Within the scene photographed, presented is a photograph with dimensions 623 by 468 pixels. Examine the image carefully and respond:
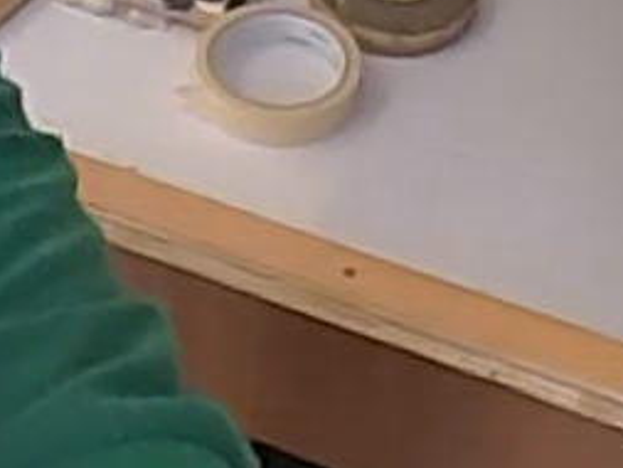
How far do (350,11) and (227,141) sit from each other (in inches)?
4.40

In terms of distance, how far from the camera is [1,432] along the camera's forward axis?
271mm

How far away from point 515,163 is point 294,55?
0.473ft

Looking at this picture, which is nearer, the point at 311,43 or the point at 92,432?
the point at 92,432

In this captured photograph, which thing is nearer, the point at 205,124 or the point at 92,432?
the point at 92,432

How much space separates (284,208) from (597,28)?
0.25 m

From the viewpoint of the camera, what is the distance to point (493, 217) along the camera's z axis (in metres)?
0.86

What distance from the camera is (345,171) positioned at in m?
0.87

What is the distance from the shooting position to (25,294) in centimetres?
29.8

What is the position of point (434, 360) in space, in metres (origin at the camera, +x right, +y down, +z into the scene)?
(0.063, 0.066, 0.799)

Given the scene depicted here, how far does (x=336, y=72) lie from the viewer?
35.88 inches

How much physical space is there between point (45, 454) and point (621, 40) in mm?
761

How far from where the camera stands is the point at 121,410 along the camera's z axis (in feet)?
0.91

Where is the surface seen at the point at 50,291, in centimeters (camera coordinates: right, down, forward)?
(-5.1, 1.1, 30.0)

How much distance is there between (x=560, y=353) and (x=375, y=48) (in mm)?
231

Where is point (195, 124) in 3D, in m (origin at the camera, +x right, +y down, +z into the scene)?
(-0.066, -0.062, 0.874)

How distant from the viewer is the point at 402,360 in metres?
0.81

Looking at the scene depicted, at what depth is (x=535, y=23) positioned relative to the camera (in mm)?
982

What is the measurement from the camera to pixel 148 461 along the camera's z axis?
10.86 inches

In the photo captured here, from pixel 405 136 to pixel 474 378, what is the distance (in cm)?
16.1
